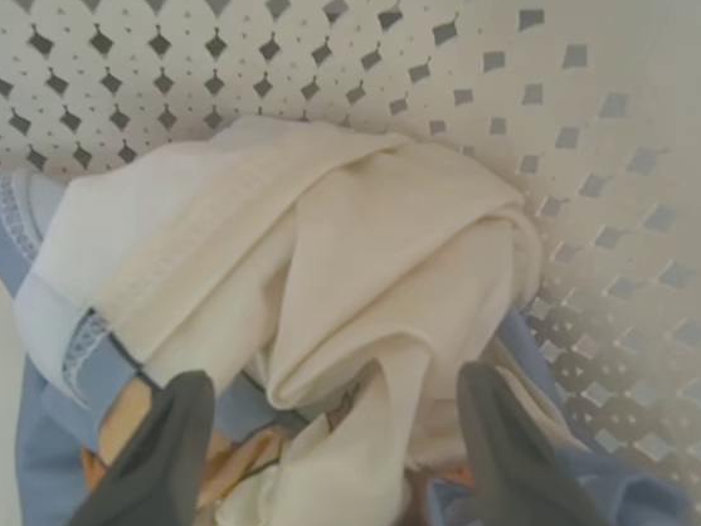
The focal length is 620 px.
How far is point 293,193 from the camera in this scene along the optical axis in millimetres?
128

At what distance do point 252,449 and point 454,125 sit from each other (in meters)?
0.09

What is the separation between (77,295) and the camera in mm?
129

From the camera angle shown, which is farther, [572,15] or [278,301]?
[278,301]

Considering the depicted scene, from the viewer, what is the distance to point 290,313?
0.407 feet

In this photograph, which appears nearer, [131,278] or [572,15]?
[572,15]

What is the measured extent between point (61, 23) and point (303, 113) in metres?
0.05

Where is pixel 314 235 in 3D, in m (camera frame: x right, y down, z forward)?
(-0.008, -0.005, 0.126)

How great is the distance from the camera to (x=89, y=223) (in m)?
0.13

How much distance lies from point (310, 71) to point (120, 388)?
7.7 centimetres

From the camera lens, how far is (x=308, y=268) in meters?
0.12

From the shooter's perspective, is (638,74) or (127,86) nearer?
(638,74)

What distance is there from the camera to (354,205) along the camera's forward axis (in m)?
0.13

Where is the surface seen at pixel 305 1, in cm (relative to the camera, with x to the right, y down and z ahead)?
(-0.9, -4.8, 11.5)

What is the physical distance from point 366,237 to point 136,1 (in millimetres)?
62

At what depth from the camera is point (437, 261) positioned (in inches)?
5.19

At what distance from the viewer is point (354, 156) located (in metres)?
0.13

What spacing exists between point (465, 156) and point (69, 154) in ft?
0.33

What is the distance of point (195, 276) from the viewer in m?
0.12

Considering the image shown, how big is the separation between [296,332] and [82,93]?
0.07 metres

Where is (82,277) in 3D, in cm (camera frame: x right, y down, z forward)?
(-5.6, 0.3, 13.0)
